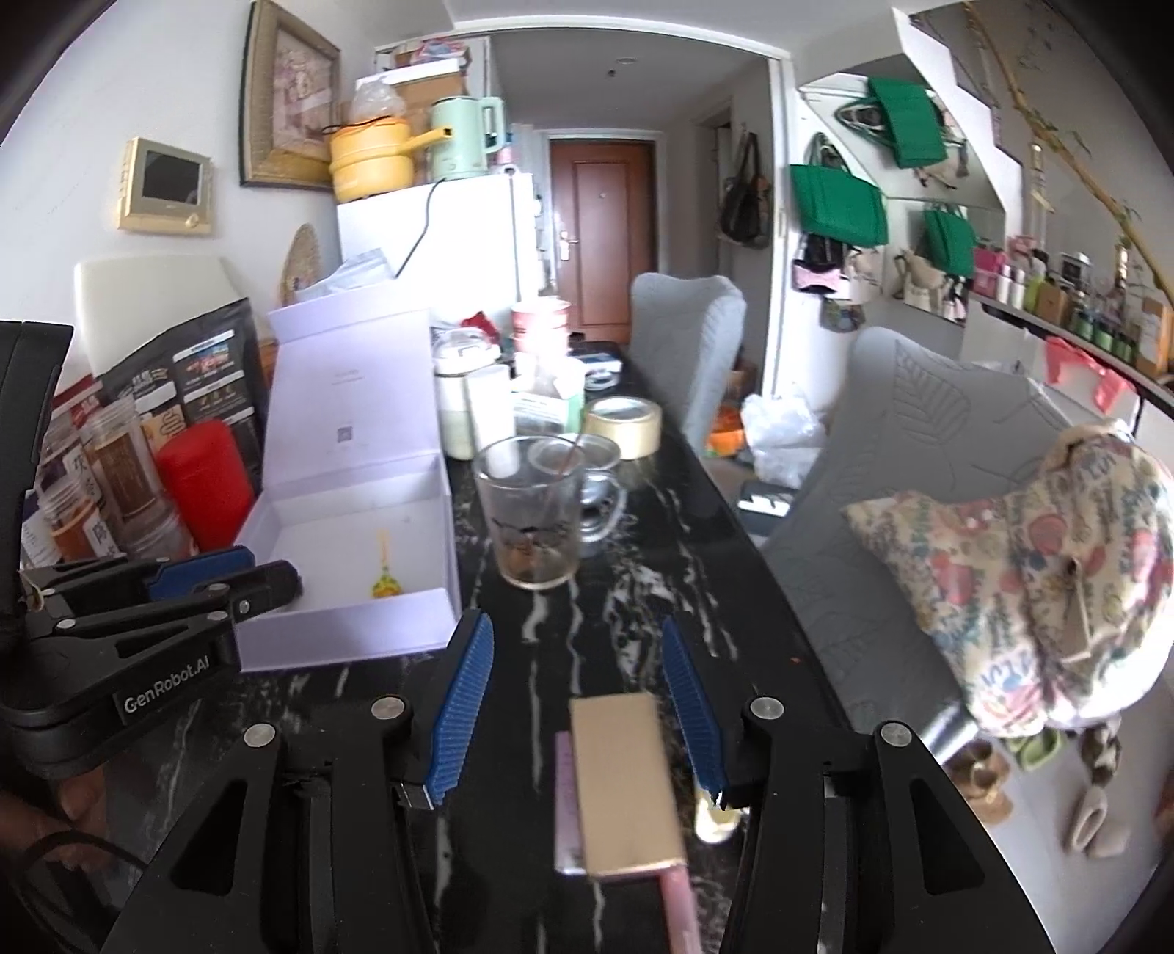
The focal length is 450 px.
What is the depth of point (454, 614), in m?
0.322
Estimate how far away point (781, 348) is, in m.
1.826
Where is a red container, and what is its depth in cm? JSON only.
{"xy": [202, 468], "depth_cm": 33.8}
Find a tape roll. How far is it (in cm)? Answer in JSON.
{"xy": [629, 422], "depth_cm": 55.1}
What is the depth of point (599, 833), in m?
0.165
